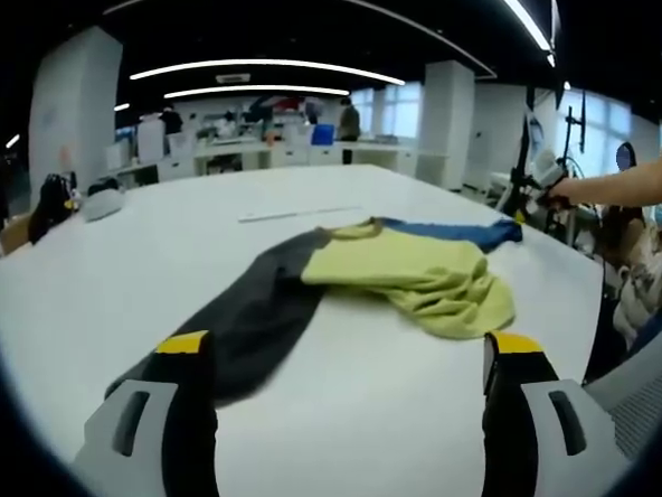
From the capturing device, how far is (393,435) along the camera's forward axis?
13.1 centimetres

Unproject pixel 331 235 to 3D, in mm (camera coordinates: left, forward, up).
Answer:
(-1, 421, 23)

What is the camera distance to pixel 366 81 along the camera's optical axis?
16.815ft

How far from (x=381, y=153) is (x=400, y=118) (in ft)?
7.720

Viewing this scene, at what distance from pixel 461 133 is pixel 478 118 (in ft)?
2.524

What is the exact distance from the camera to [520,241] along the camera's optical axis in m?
0.436

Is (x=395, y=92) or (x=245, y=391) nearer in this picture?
(x=245, y=391)

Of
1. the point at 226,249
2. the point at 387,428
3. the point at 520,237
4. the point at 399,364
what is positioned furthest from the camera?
the point at 520,237

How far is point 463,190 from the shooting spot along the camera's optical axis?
4.071 metres

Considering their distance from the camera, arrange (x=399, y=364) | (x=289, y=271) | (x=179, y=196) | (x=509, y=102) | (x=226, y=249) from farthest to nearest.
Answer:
(x=509, y=102), (x=179, y=196), (x=226, y=249), (x=289, y=271), (x=399, y=364)

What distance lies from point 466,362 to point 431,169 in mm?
4388

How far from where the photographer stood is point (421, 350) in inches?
8.12

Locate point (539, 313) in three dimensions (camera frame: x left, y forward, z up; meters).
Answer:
(-0.287, 0.225, -0.098)

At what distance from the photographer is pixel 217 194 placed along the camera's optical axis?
673mm

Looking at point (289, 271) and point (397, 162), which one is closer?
point (289, 271)

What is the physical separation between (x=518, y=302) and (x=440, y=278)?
150 millimetres

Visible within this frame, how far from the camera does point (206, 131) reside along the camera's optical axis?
4.439 meters

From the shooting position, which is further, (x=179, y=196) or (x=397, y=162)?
(x=397, y=162)

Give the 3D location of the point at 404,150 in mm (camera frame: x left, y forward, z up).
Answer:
(-1001, 2966, 1348)

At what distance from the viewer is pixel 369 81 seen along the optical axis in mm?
5054

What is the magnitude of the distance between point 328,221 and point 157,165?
2.285 m

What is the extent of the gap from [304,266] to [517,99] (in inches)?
196.88

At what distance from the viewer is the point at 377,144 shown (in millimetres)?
3034
